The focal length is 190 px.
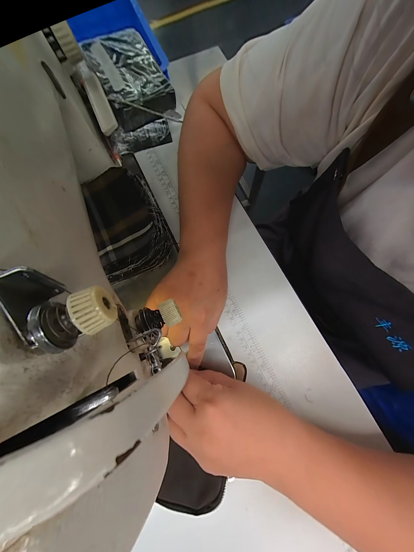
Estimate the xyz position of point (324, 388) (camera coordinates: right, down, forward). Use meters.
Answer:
(0.146, 0.140, 0.242)

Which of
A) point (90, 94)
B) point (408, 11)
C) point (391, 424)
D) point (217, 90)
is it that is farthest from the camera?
point (391, 424)

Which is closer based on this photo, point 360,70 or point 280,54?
point 360,70

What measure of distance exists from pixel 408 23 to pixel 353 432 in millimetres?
361

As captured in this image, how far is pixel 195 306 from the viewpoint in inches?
8.32

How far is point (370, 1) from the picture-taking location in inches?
5.17

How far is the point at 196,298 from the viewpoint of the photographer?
0.703 ft

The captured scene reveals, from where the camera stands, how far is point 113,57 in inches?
11.46

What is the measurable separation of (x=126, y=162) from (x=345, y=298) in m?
0.395

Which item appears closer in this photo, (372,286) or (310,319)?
(372,286)

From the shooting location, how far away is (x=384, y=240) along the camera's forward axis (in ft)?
0.660

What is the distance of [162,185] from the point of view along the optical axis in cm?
32.0

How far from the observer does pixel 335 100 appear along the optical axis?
167 mm

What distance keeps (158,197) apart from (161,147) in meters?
0.100

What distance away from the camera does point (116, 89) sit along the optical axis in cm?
28.4

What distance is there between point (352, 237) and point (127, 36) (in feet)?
1.460

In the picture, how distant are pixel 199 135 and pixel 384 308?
0.959 ft

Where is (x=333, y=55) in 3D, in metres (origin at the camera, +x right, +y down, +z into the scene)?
(0.101, -0.176, 0.155)

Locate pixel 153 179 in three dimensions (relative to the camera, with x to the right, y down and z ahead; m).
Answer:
(-0.089, -0.160, 0.324)

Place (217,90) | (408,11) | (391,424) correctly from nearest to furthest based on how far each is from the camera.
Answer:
(408,11)
(217,90)
(391,424)

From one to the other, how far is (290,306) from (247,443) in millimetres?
163

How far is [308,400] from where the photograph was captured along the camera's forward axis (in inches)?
9.38
